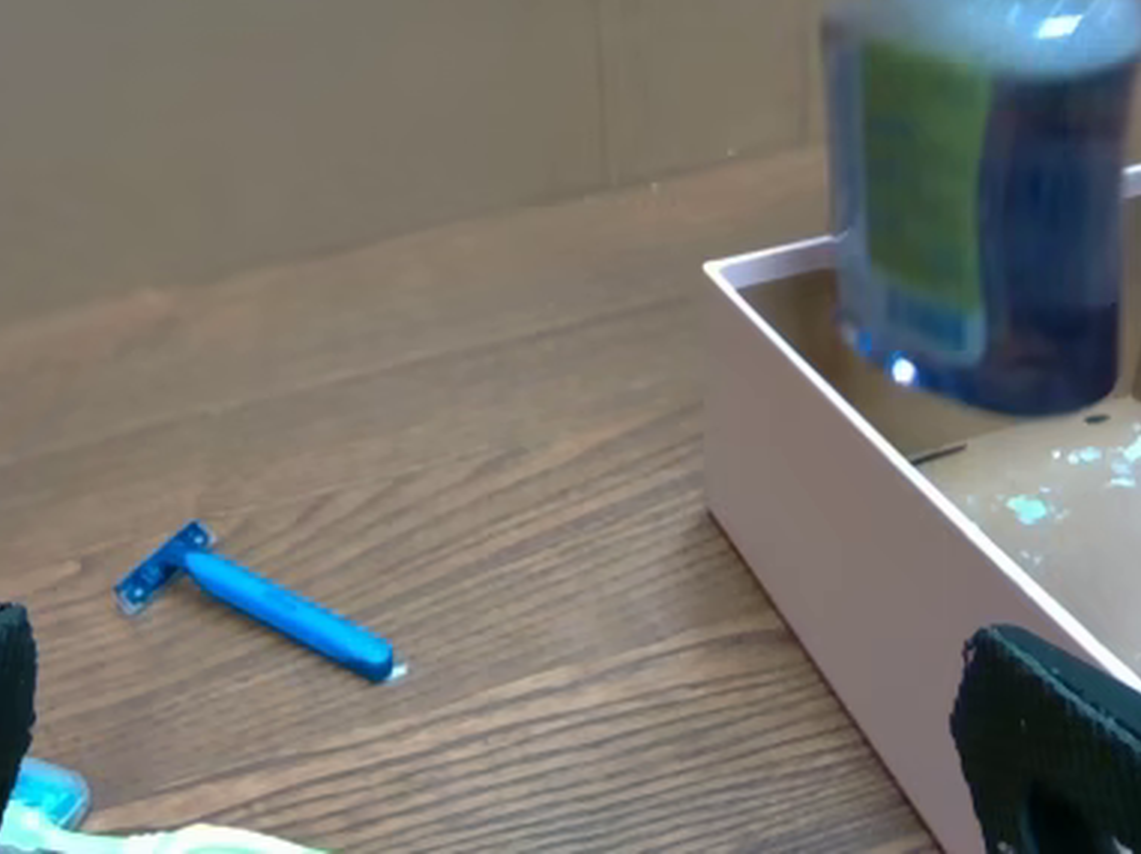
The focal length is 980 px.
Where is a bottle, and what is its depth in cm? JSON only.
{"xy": [983, 49], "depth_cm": 21.5}
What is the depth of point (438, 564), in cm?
35.8
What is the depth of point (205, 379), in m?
0.500
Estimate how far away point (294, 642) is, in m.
0.334
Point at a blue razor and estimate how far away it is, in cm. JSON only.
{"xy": [253, 594], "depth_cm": 33.6}
